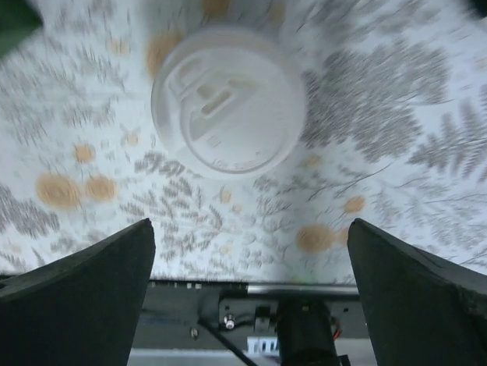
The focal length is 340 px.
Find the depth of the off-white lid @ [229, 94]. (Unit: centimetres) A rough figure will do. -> 18 cm
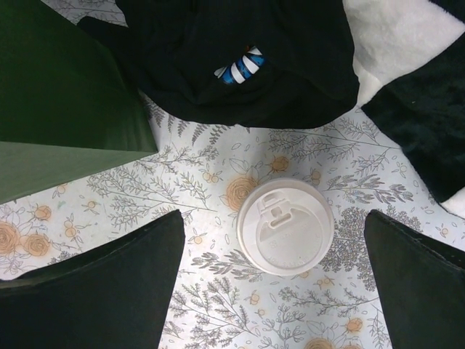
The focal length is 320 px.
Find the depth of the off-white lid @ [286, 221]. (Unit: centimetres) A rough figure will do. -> 28 cm
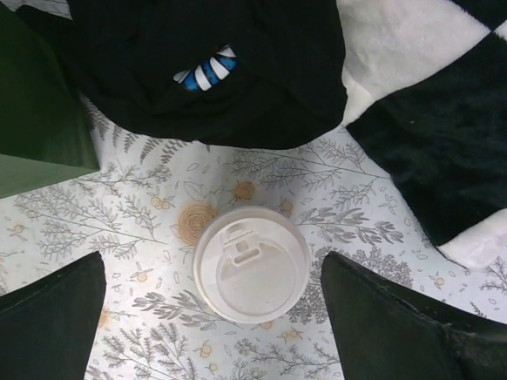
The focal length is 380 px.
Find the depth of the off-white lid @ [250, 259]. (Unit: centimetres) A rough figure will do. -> 27 cm
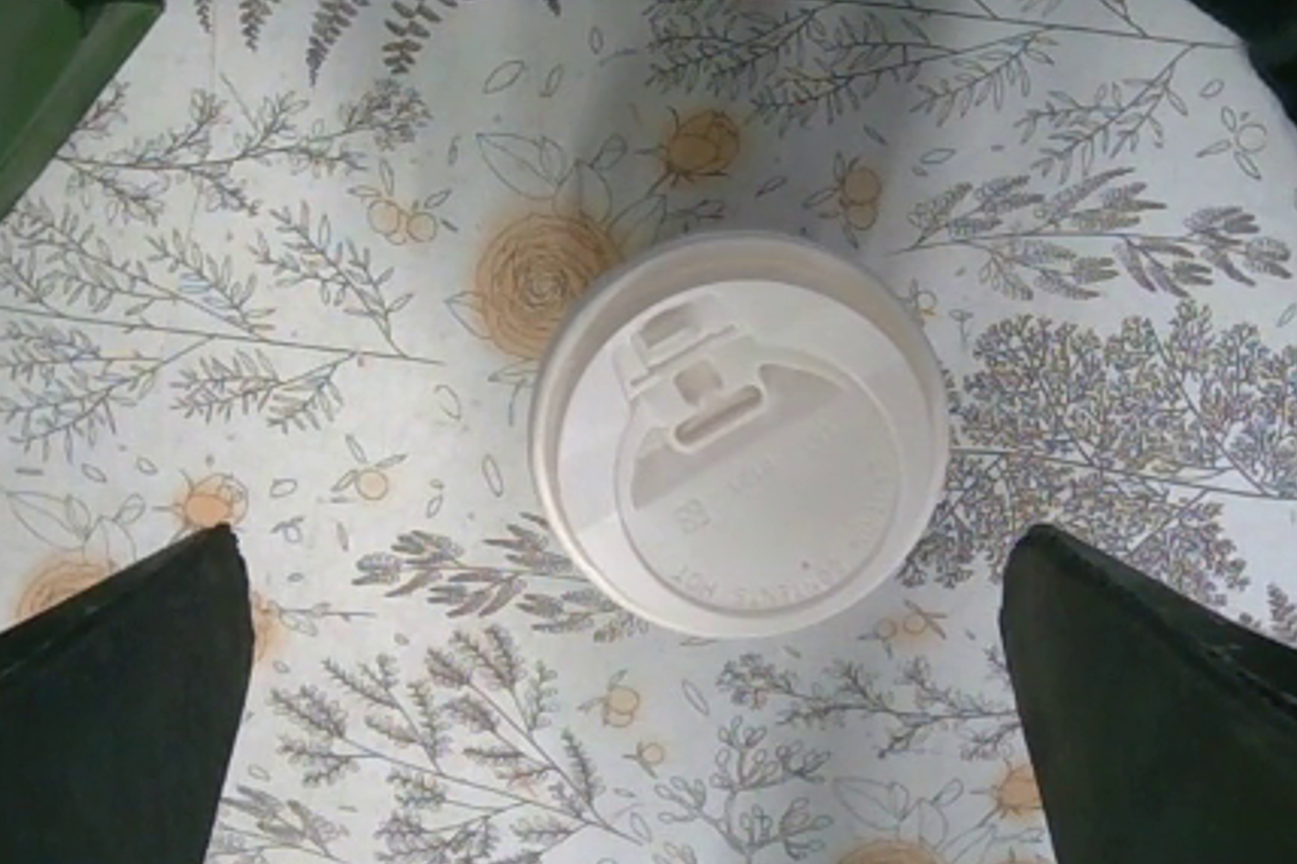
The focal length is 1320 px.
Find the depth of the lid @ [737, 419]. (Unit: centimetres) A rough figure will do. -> 27 cm
